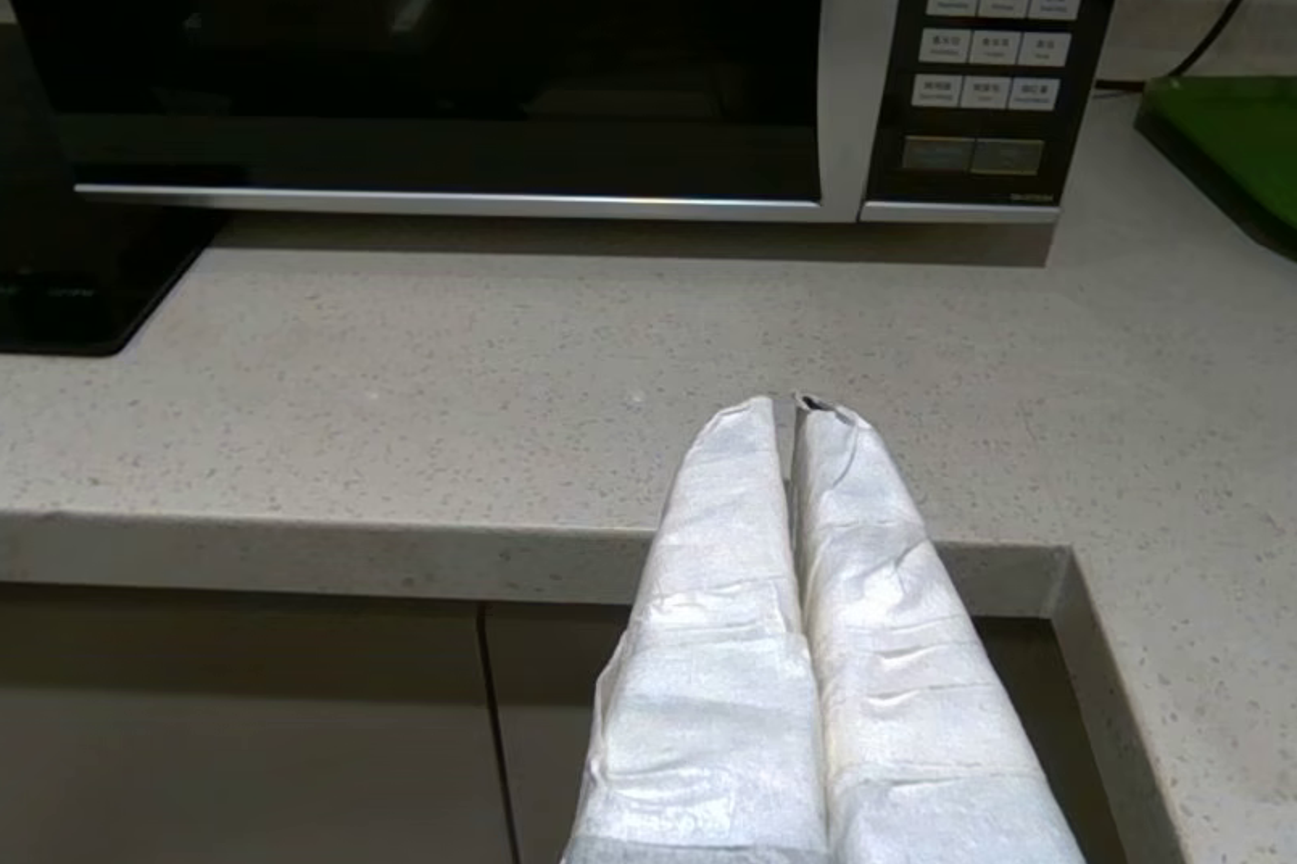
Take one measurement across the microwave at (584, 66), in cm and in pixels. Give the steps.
Physical span ≈ 47.8 cm
Opposite edges: (36, 66), (1096, 66)
Span in pixels = 1096 - 36 = 1060 px
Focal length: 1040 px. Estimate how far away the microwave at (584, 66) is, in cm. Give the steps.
Distance = focal length · physical span / span in pixels = 1040 · 47.8 / 1060 = 46.9 cm
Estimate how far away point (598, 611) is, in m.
0.43
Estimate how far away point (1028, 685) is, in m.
0.42
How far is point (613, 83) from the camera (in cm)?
46.3
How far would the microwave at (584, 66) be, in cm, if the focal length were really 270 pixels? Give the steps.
Distance = focal length · physical span / span in pixels = 270 · 47.8 / 1060 = 12.2 cm
